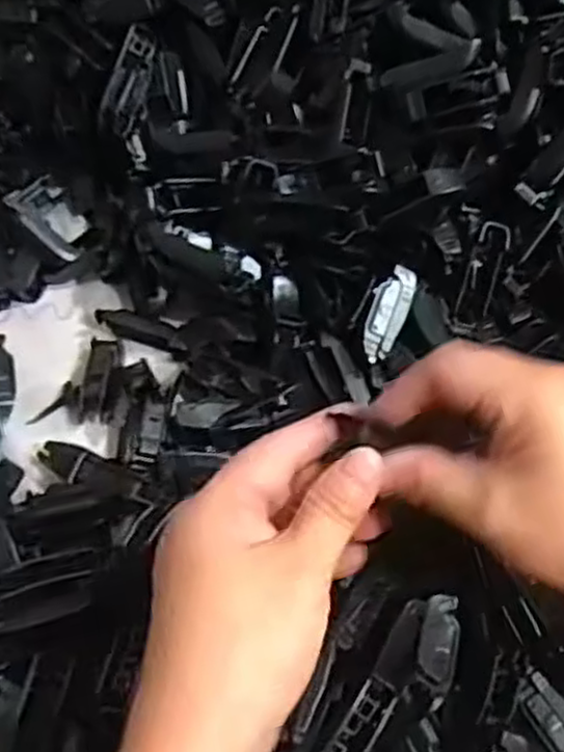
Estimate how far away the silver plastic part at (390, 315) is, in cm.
38.7
